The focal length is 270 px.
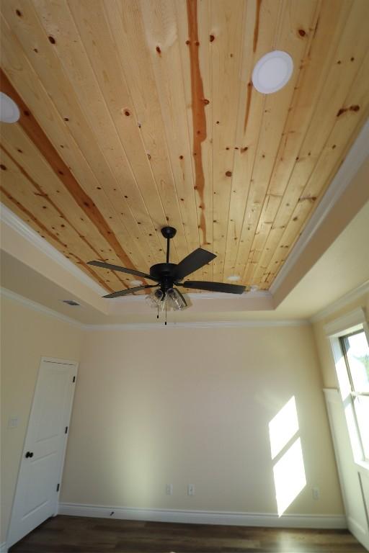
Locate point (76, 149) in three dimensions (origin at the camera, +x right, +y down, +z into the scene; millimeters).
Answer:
(-606, -715, 1514)

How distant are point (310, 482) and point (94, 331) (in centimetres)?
365

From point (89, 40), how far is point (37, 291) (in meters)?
2.46

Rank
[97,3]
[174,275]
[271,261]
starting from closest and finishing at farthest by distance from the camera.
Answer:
1. [97,3]
2. [174,275]
3. [271,261]

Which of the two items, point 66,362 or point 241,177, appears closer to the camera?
point 241,177

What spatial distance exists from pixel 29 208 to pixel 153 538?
3789mm

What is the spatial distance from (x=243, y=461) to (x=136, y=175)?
3.77 m

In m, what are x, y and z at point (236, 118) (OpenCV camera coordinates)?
(0.25, -0.78, 1.33)

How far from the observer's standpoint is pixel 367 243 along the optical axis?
1869 millimetres

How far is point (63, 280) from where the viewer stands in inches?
111

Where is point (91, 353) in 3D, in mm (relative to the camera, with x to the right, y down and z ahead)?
(-1496, 1230, 4316)

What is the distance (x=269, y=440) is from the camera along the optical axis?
3609mm

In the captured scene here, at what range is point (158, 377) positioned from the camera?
405 centimetres

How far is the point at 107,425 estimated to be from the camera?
392cm

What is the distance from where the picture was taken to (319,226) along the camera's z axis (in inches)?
81.8

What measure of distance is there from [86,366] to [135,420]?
112 centimetres

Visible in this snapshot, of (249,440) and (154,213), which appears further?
(249,440)

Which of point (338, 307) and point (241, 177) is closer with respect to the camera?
point (241, 177)

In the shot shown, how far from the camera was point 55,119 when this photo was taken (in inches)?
53.4

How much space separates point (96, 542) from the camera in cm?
303

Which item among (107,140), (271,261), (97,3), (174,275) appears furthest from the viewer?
(271,261)

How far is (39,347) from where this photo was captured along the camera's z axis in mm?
3400

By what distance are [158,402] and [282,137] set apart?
146 inches
